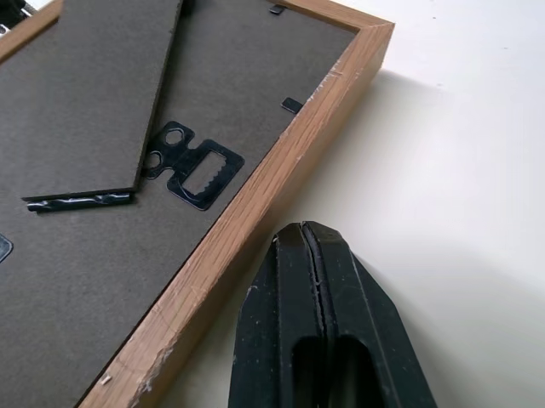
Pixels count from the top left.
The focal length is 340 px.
Q: Tell me how far into the scene pixel x=342, y=23 sits, measured from the camera. In cm, please. Round it. Write numbers in words.
A: Twelve centimetres
Q: Judging from the image, how far is pixel x=186, y=240 from pixel x=383, y=94, in cm? Round it. Write numbers in words.
A: Ten centimetres
Q: Tell me how far into the scene pixel x=158, y=297 sits, measured from the camera. In cm, please. Round it. Write numbers in words.
A: Eight centimetres
Q: Estimate the distance that separates pixel x=192, y=308 and pixel x=95, y=49. In cm, please. Round it. Write numbers in words.
A: Ten centimetres
Q: Checking: how far is pixel x=95, y=49 from my camera right now, in cm? Round it. Write numbers in words.
A: Twelve centimetres
Q: Depth of pixel x=186, y=240 from the viewer, in cm? Round it. Write numbers in words.
A: Nine centimetres
Q: Does the gap between the lens and pixel x=25, y=22 exceed 6.7 centimetres?
A: Yes
Q: If I drew a straight line from pixel x=342, y=23 to pixel x=25, y=22, how long would it be, in cm? Round it. Write numbers in words.
A: Thirteen centimetres
